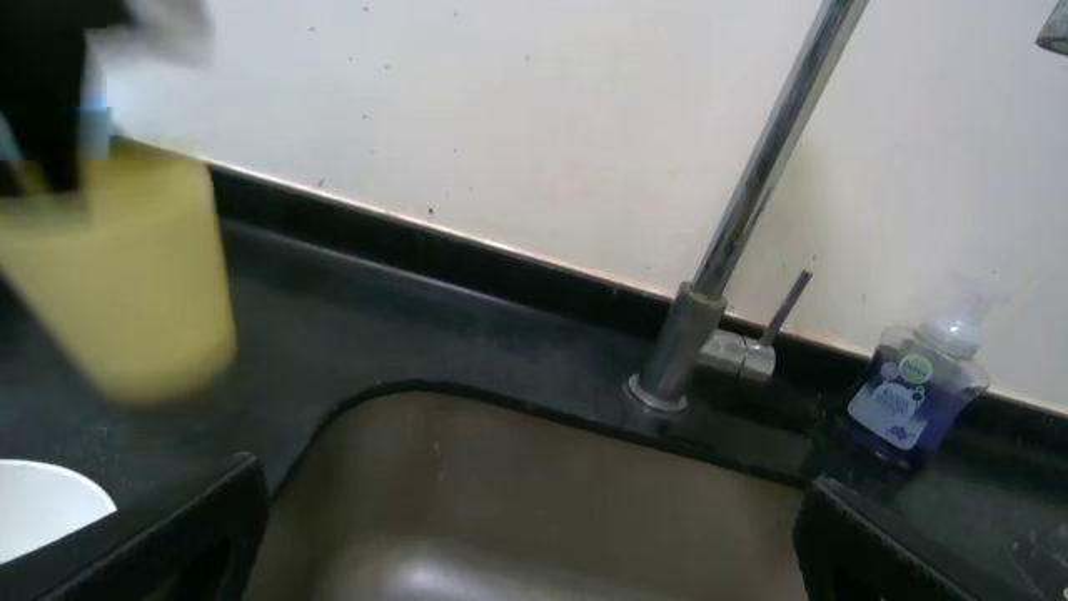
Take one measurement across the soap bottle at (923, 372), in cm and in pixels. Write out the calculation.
Actual span ≈ 16.1 cm
Endpoints: (864, 445), (988, 295)
Span in the image = √((988 - 864)² + (445 - 295)²) = 195 px
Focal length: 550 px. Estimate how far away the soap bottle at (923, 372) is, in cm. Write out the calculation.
Distance from the camera = focal length · actual span / span in the image = 550 · 16.1 / 195 = 45.4 cm
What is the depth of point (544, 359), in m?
0.459
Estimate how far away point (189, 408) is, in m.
0.305
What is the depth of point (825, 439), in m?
0.485
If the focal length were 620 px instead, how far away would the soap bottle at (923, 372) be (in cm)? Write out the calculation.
Distance from the camera = focal length · actual span / span in the image = 620 · 16.1 / 195 = 51.2 cm
